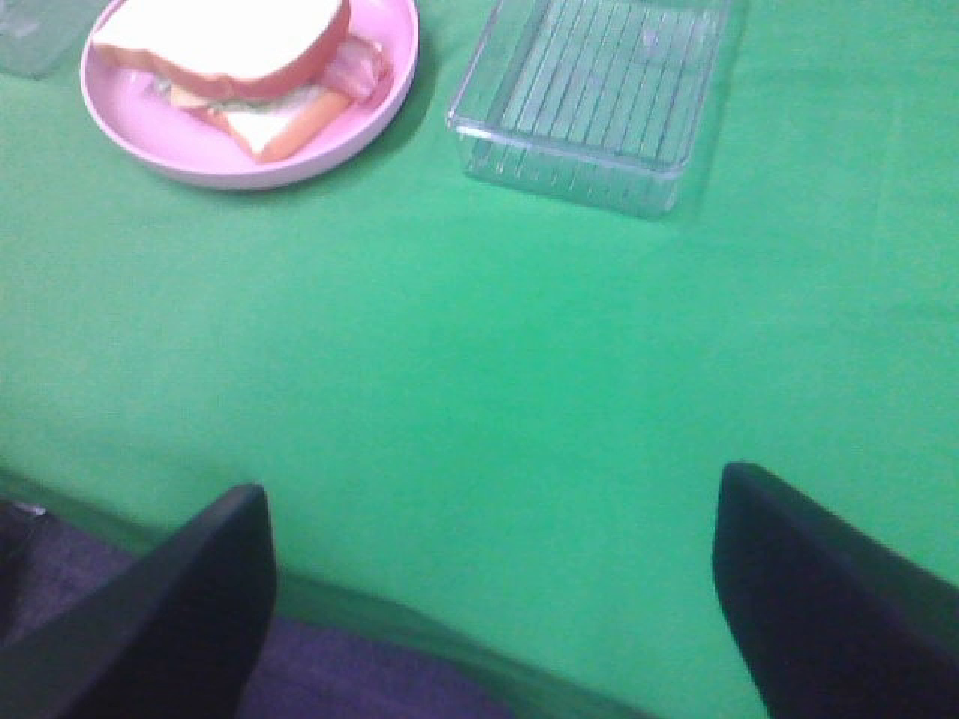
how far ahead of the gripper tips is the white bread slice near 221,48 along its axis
364 mm

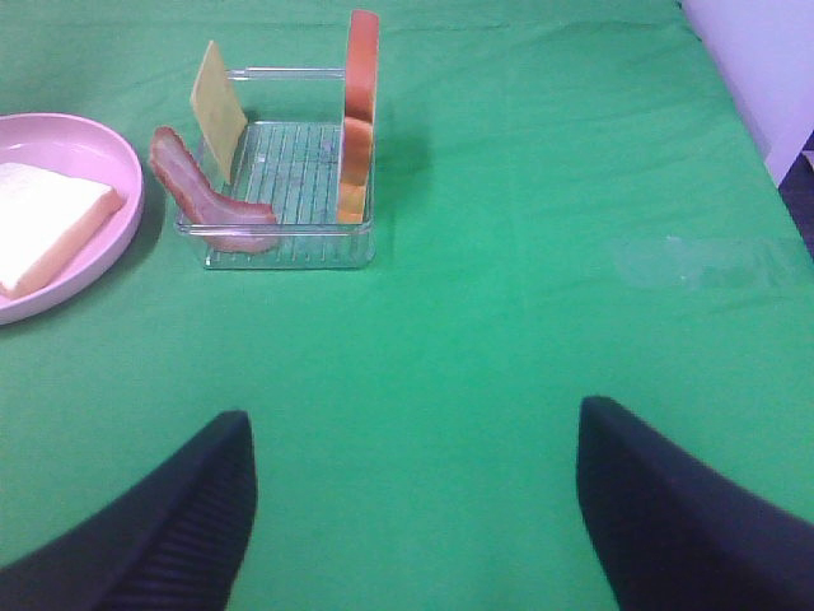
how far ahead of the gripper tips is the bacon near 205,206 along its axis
339 mm

